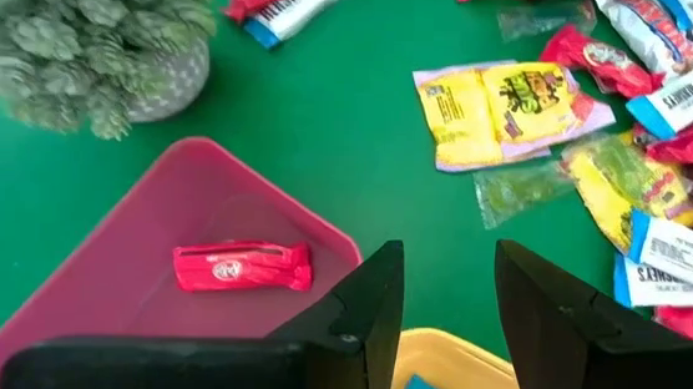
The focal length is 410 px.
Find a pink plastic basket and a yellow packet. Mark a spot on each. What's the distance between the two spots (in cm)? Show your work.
Pink plastic basket: pixel (201, 200), depth ≈ 26.0 cm
Yellow packet: pixel (531, 91), depth ≈ 27.5 cm
Difference in the image plane ≈ 23.0 cm
Depth difference = 27.5 - 26.0 = 1.5 cm
Total distance = √(difference in the image plane² + depth difference²) = √(23.0² + 1.5²) = 23.0 cm
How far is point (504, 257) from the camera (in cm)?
9.4
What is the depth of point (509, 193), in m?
0.268
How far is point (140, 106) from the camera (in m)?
0.250
